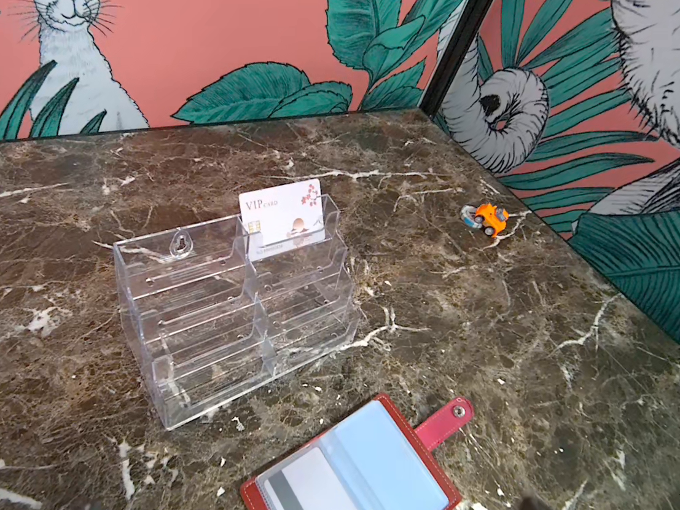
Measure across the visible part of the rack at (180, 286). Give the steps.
Real size ~ 14.3 cm
Opposite edges: (220, 218), (257, 387)
Apparent size = sqrt((257 - 220)**2 + (387 - 218)**2) = 173 px
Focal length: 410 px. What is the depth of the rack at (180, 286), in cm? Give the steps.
Distance = focal length * real size / apparent size = 410 * 14.3 / 173 = 33.9 cm
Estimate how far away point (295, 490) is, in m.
0.313
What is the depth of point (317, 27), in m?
0.630
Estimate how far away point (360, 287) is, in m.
0.478
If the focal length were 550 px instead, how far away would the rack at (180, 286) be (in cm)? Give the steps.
Distance = focal length * real size / apparent size = 550 * 14.3 / 173 = 45.5 cm
